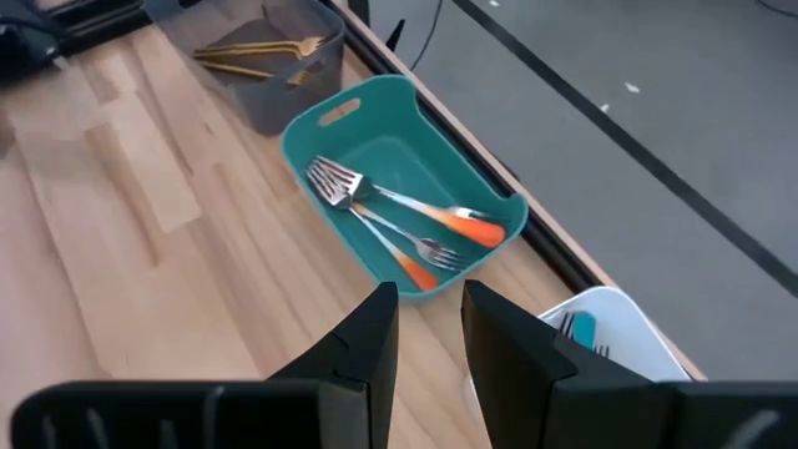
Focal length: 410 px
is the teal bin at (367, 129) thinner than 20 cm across Yes
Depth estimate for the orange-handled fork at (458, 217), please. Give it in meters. Approx. 0.373 m
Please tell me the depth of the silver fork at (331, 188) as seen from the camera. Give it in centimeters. Approx. 41.3 cm
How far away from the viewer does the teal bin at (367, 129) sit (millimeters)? Approx. 431 mm
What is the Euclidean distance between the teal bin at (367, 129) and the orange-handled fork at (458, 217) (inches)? Approx. 5.6 in
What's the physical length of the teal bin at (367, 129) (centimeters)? Approx. 21.0 cm
